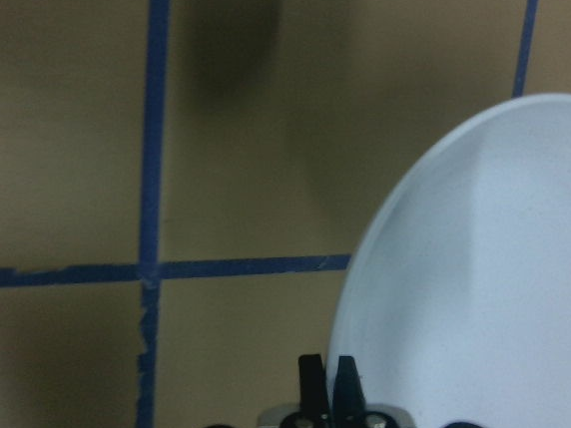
Comparing how far pixel (501, 357) and pixel (555, 79) are from the camera, the nearer is pixel (501, 357).
Seen from the camera, pixel (334, 212) lies at a depth of 286 millimetres.
Of pixel (523, 72) and pixel (409, 292), nearest the camera position is pixel (409, 292).
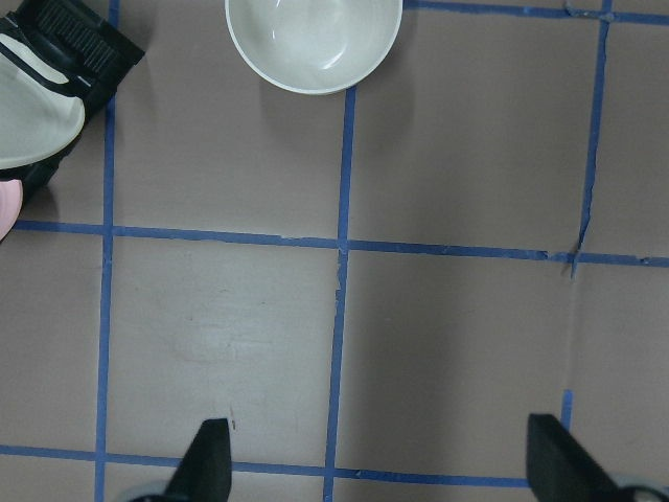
Seen from the camera, pixel (232, 178) lies at a depth of 489 millimetres.
